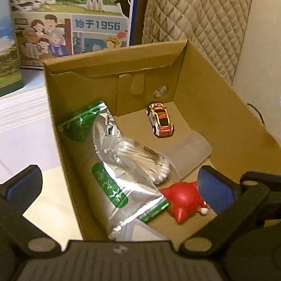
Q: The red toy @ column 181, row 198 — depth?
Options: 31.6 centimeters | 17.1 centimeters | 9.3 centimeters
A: 31.6 centimeters
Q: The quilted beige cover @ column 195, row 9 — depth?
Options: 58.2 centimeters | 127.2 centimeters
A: 58.2 centimeters
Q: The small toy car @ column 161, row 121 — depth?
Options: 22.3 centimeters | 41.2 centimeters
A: 41.2 centimeters
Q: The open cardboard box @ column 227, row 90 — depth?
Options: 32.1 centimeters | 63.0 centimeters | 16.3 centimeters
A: 32.1 centimeters
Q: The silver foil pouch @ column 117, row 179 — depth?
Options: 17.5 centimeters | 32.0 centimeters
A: 32.0 centimeters
